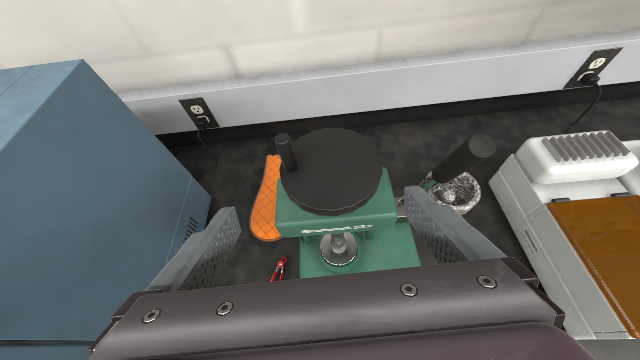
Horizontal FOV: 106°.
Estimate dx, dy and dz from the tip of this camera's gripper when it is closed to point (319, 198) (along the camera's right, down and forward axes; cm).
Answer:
(-0.1, 0.0, 9.4)

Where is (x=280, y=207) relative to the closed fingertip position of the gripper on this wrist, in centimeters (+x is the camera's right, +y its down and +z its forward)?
(-5.9, 2.1, 20.2)

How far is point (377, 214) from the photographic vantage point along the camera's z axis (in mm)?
344

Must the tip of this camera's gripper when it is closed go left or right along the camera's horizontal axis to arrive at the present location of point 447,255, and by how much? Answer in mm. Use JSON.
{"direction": "right", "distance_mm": 56}

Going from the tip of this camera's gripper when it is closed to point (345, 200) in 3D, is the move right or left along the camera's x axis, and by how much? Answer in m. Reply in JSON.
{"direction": "right", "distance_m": 0.026}

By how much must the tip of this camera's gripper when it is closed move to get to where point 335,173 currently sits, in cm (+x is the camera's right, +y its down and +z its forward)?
(1.7, -2.7, 11.0)

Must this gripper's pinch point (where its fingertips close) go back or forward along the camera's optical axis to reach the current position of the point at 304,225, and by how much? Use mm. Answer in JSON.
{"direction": "forward", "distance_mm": 187}

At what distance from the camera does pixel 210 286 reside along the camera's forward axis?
0.387ft

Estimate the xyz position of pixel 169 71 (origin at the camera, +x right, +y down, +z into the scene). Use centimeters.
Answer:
(-42.7, -30.8, 68.9)

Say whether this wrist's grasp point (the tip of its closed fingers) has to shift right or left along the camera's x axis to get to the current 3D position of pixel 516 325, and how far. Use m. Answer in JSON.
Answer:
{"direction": "right", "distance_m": 0.043}

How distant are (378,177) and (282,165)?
0.364ft

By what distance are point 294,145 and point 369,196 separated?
11.3 centimetres

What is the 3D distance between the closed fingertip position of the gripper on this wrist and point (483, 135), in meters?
0.182

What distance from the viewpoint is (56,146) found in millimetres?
342

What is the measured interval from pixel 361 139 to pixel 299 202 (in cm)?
11.1

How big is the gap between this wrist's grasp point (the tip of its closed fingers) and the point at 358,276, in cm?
9.2

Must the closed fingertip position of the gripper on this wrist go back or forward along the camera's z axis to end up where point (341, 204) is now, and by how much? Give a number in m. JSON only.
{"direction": "forward", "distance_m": 0.088}

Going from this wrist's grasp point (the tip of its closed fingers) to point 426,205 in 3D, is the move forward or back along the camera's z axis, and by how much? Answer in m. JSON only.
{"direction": "back", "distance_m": 0.031}

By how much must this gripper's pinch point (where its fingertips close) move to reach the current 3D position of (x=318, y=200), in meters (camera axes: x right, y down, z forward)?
(-0.002, 0.002, 0.093)

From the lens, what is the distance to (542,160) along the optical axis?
51.0 centimetres
